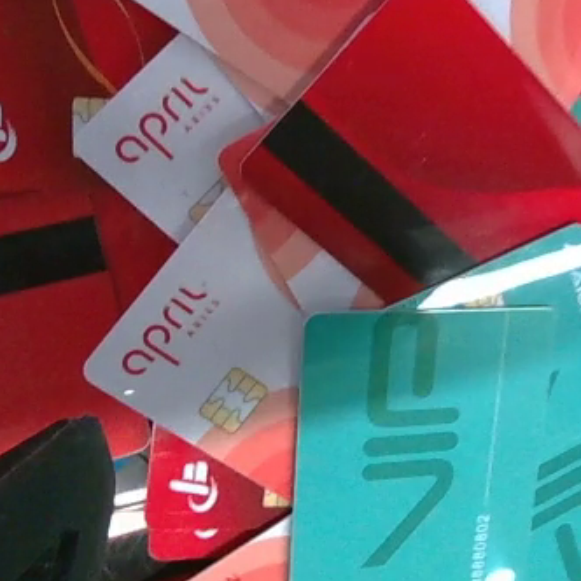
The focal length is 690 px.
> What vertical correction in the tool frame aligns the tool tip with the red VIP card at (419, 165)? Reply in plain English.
Moving 2.2 cm up aligns it.
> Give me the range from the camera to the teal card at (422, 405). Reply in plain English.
Around 13.9 cm.
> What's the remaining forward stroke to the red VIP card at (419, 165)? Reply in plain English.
5.2 cm more.
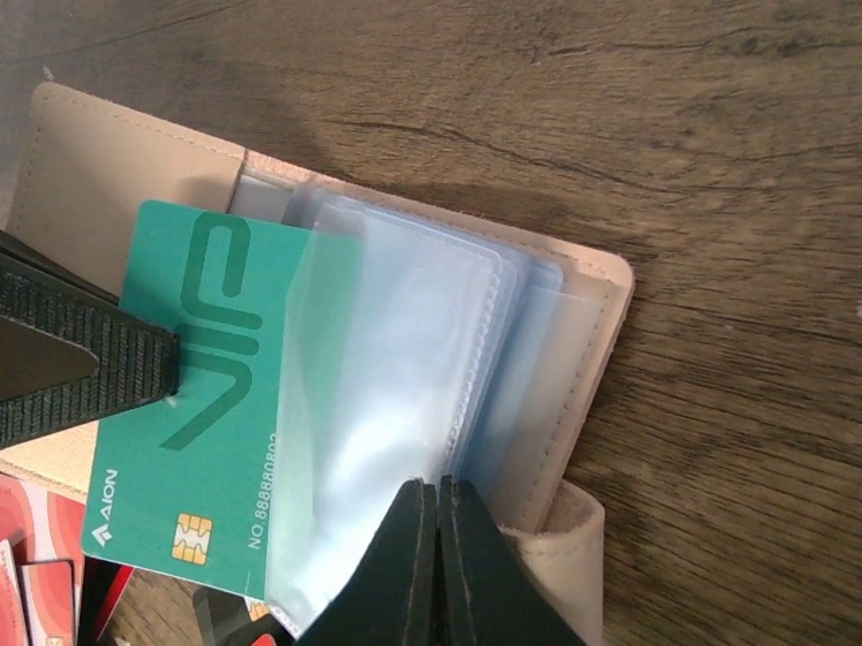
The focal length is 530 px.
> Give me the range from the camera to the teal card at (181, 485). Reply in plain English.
Around 12.0 cm.
